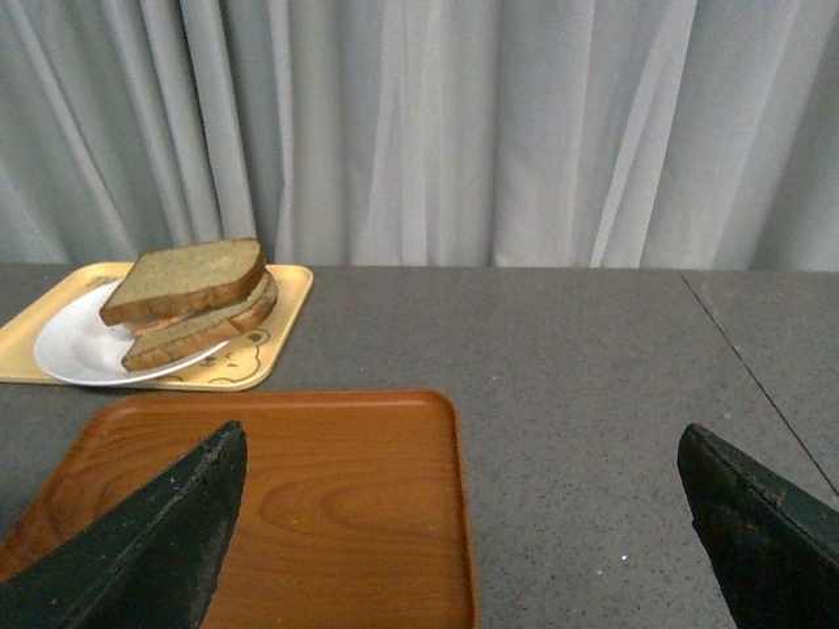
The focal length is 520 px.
What is the projected distance from the fingertips to the wooden tray at pixel (329, 513) along the approach direction (metres)? Answer: 0.172 metres.
On which side, left or right, of the fingers is the wooden tray at pixel (329, 513)? Answer: Left.
